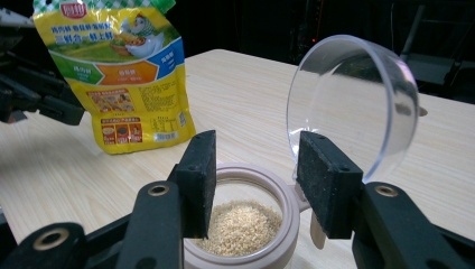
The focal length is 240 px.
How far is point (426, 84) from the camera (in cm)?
158.8
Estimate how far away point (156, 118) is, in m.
0.323
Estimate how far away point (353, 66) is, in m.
0.132
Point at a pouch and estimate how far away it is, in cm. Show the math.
Location: (123, 77)
Edge pixels: (65, 79), (184, 62)
Size in pixels = √((184 − 65)² + (79 − 62)²) = 120 px
Real size ≈ 13.8 cm
Depth = focal length × real size ÷ size in pixels = 240 × 13.8 ÷ 120 = 27.6 cm
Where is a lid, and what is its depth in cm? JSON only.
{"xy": [353, 101], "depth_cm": 13.9}
